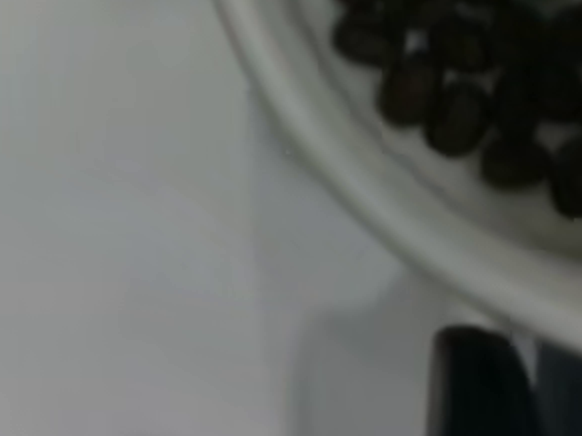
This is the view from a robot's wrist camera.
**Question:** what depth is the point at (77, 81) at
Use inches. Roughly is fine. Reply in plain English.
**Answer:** From the lens, the point at (77, 81) is about 8 inches away.

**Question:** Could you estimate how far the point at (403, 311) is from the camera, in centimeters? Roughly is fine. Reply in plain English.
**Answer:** Along the camera's viewing axis, the point at (403, 311) is 19 centimeters out.

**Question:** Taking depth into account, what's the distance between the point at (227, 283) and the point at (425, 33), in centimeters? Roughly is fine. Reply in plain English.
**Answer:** The distance from the point at (227, 283) to the point at (425, 33) is 5 centimeters.

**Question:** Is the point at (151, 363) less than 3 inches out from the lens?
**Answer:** No

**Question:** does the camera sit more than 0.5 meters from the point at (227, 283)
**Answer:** No

